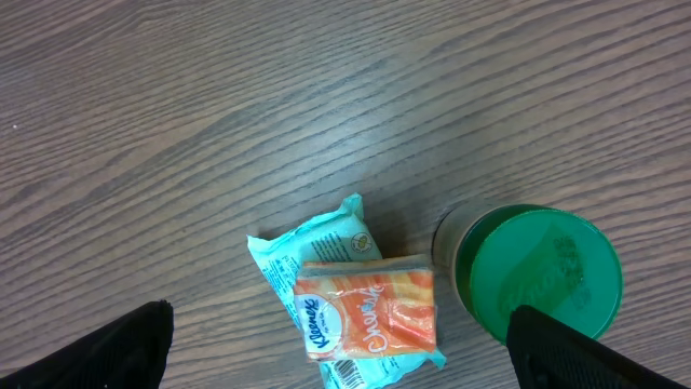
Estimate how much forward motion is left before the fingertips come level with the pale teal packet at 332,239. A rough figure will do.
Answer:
roughly 0.10 m
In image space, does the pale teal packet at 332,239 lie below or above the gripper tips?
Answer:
above
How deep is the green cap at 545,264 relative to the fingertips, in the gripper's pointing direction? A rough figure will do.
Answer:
roughly 0.05 m
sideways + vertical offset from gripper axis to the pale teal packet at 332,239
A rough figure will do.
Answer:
left 0.01 m, down 0.04 m
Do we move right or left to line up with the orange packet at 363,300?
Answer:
right
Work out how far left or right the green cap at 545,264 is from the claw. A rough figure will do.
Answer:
right 0.09 m
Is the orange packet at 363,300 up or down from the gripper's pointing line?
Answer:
down
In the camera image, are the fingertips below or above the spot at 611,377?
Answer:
above
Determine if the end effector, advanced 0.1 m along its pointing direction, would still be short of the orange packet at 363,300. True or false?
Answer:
false
